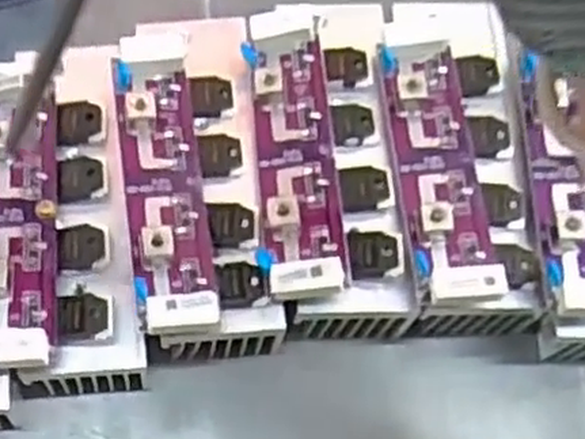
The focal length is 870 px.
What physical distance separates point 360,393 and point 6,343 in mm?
129

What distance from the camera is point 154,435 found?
0.30m

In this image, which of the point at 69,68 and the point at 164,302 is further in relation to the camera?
the point at 69,68

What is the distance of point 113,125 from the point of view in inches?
11.91

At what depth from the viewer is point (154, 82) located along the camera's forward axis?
1.007ft

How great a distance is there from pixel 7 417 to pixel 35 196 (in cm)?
7.8

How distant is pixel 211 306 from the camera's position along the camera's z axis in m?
0.27

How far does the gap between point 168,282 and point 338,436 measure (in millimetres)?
85

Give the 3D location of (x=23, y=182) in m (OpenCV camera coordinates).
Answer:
(-0.091, -0.013, 0.287)

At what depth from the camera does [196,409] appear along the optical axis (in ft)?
1.00

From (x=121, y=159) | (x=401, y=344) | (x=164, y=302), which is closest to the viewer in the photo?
(x=164, y=302)

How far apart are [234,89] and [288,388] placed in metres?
0.11

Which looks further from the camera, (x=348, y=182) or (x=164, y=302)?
(x=348, y=182)

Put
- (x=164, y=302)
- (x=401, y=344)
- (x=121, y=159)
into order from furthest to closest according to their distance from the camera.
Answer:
(x=401, y=344)
(x=121, y=159)
(x=164, y=302)

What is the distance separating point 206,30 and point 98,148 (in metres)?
0.06

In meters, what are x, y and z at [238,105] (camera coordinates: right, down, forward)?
(-0.020, -0.041, 0.319)

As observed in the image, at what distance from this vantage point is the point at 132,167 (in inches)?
11.52

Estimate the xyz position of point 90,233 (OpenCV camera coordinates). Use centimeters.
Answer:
(-6.7, 0.4, 28.5)

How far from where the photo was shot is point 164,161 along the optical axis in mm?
296

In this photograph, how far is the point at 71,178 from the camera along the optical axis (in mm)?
294

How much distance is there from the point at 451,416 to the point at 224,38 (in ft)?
0.53

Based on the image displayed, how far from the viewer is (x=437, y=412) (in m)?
0.32

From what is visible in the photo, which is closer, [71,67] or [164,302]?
[164,302]
